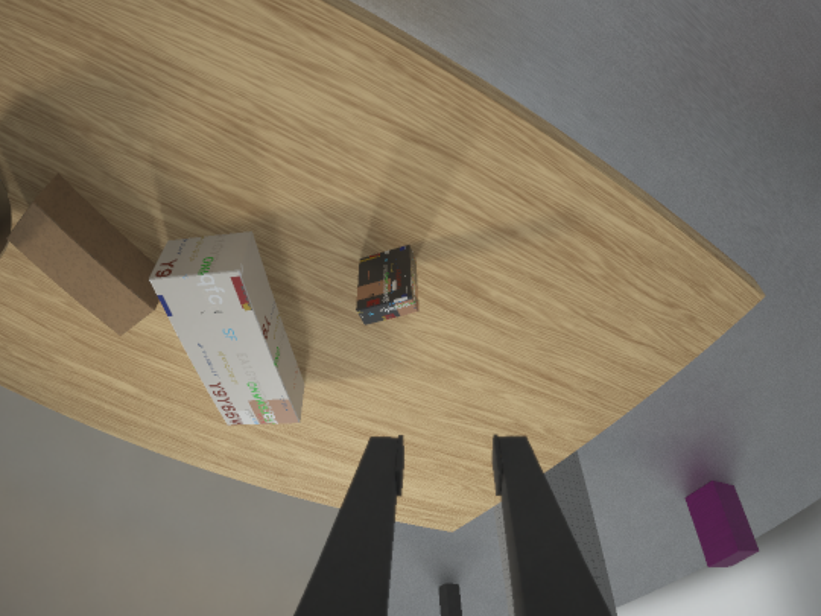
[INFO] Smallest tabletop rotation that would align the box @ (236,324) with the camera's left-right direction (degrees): 85
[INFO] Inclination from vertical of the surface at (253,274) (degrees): 0
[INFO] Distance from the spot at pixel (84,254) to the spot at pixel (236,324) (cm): 12.3
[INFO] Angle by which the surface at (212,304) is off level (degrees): 0
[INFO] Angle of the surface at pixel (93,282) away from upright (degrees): 90
